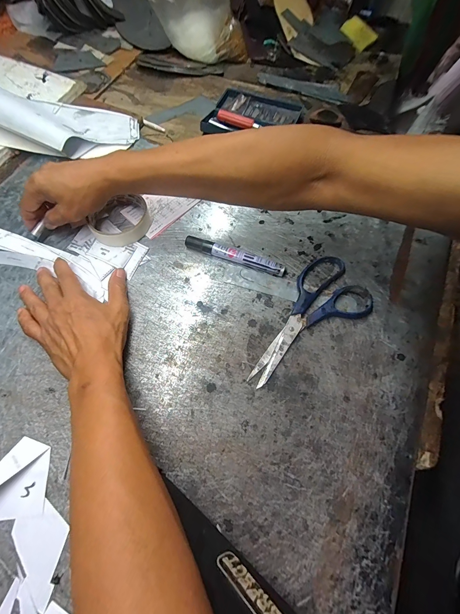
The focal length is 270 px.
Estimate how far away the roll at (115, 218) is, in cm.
38.3
